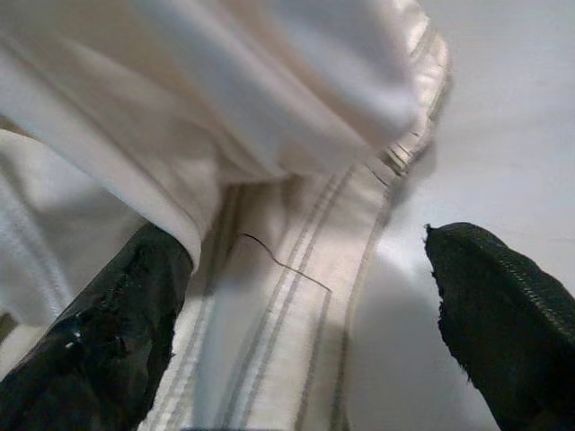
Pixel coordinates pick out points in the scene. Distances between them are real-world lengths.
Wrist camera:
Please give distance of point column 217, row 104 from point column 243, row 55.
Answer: 0.5 inches.
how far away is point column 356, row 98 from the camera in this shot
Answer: 3.4 inches.
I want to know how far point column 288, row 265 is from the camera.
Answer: 5.8 inches.
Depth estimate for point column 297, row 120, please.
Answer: 3.4 inches.
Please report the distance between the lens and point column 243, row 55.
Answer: 2.9 inches.
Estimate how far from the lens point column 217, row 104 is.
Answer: 3.3 inches.
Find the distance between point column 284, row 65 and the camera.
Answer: 3.1 inches.
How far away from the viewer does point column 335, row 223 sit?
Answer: 6.6 inches.
